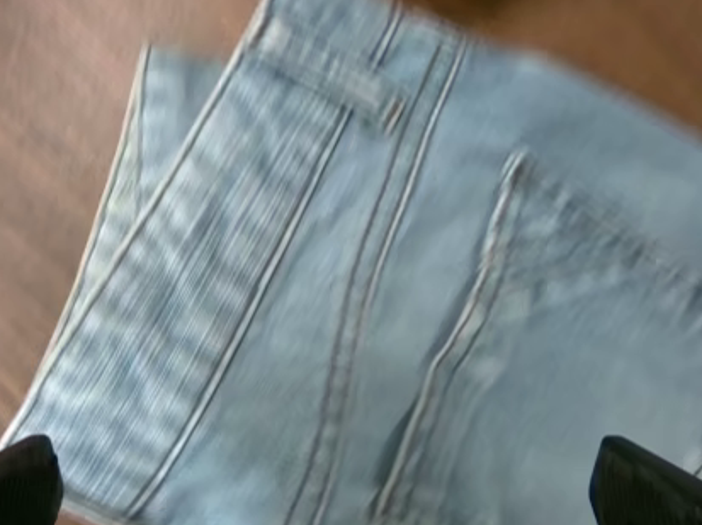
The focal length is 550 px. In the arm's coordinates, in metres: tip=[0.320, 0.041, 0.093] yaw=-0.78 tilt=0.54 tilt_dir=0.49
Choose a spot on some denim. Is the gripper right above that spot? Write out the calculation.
Denim: at (441, 274)
Spot straight below the gripper: (275, 377)
Error right in the picture ≈ 0.062 m
Error up in the picture ≈ 0.039 m
Picture right, in the arm's axes = (cos(yaw), sin(yaw)) = (cos(-0.78), sin(-0.78)) = (0.711, -0.703)
Picture up, in the arm's axes = (-sin(yaw), cos(yaw)) = (0.703, 0.711)
Move = error right · picture right + error up · picture up = 0.062 · (0.711, -0.703) + 0.039 · (0.703, 0.711) = (0.071, -0.016) m
New position = tip + move = (0.320, 0.041) + (0.071, -0.016) = (0.391, 0.025) m
Length of the move = √(0.071² + (-0.016)²) = 0.073 m
Lined up (within 0.02 m)? 0.073 ≥ 0.02, so no
